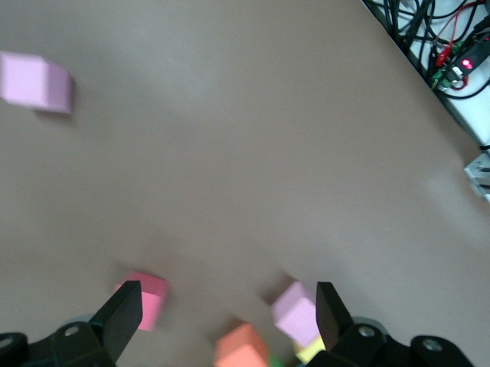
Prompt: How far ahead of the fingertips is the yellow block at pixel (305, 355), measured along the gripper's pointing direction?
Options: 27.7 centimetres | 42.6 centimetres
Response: 27.7 centimetres

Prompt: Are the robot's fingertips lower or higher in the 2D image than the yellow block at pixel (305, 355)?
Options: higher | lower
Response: higher

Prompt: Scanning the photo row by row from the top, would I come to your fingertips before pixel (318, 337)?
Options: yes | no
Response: yes

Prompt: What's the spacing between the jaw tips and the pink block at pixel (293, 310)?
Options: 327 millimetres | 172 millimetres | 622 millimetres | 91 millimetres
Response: 327 millimetres

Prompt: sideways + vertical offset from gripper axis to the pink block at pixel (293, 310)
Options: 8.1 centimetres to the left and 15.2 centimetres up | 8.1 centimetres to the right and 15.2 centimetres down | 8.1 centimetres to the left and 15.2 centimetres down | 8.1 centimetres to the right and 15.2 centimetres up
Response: 8.1 centimetres to the right and 15.2 centimetres down

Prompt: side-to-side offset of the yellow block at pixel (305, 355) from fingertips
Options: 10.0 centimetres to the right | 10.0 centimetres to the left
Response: 10.0 centimetres to the right

